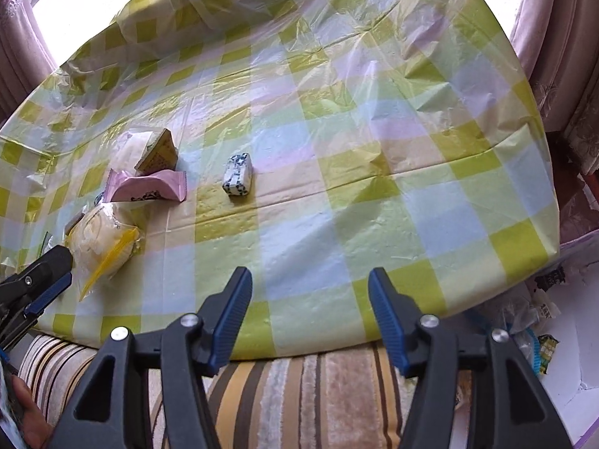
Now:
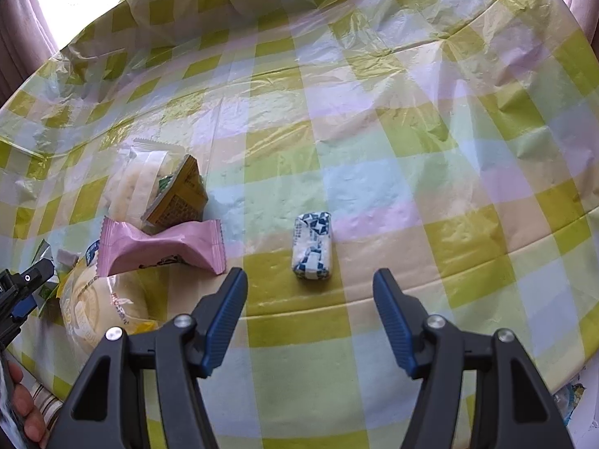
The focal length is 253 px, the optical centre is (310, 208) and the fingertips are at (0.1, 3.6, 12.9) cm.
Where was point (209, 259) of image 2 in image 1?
[176, 192]
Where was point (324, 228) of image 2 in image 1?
[243, 162]
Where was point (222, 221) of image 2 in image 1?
[187, 171]
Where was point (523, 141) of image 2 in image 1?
[422, 97]
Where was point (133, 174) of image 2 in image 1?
[130, 146]
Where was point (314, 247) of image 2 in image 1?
[236, 172]
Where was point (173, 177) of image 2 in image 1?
[155, 141]
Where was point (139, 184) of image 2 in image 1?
[134, 151]
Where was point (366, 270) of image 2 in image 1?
[272, 187]
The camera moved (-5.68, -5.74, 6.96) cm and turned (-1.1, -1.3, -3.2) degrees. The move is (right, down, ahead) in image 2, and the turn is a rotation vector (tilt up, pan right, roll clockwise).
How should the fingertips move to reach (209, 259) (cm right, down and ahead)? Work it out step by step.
Match in image 1: (176, 192)
Lens distortion: too large to triangulate
Depth by eye ≈ 14.2 cm
Right of the camera ≈ -6.1 cm
Down from the camera ≈ 3.1 cm
From the fingertips = (right, down, depth) - fingertips = (-6.1, 3.1, 14.2) - (0.1, 3.6, 12.9) = (-6.2, -0.5, 1.3) cm
Would the fingertips close on that exact spot? no
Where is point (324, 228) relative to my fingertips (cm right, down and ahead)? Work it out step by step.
Match in image 1: (243, 162)
Lens distortion: small
Corrected for the turn = (243, 162) rotated by (1.1, 1.3, 3.2) degrees = (252, 154)
Shift in y = 154 - 228 = -74 px
Pixels from centre = 154 - 208 = -54 px
Depth = (focal length · move down - pixels from centre · move ahead) / shift = (253 · (-5.74) - (-54) · 6.96) / (-74) = (-1452.22 - (-375.84)) / (-74) = -1076.38 / (-74) = 14.5 cm
Right of the camera = (x - centre x) · depth / focal length = (324 - 310) · 14.5 / 253 = 0.8 cm
Down from the camera = (y - centre y) · depth / focal length = (228 - 208) · 14.5 / 253 = 1.1 cm
From the fingertips = (right, down, depth) - fingertips = (0.8, 1.1, 14.5) - (0.1, 3.6, 12.9) = (0.7, -2.5, 1.6) cm
Would the fingertips close on that exact spot? no
